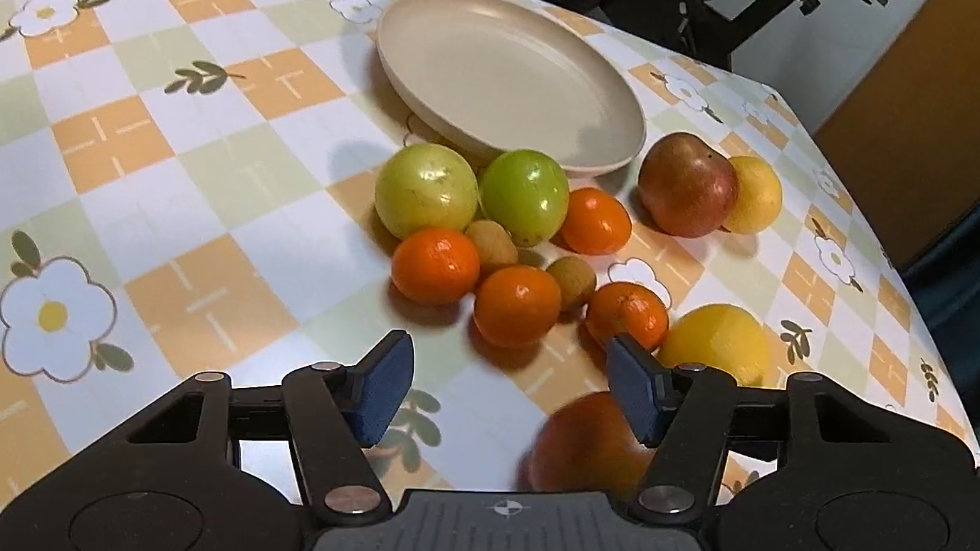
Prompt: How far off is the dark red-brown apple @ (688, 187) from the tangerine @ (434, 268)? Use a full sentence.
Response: The straight-line distance between the tangerine @ (434, 268) and the dark red-brown apple @ (688, 187) is 17.1 centimetres.

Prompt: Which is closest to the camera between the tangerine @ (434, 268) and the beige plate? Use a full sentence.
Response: Of the tangerine @ (434, 268) and the beige plate, the shallower in depth is the tangerine.

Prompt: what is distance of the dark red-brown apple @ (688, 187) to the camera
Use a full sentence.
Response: The distance from the camera to the dark red-brown apple @ (688, 187) is 30.7 centimetres.

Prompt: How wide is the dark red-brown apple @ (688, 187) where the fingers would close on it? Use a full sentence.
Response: The real-world width of the dark red-brown apple @ (688, 187) is close to 6.4 centimetres.

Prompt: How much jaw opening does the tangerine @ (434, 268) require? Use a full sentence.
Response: The tangerine @ (434, 268) measures 3.7 centimetres across.

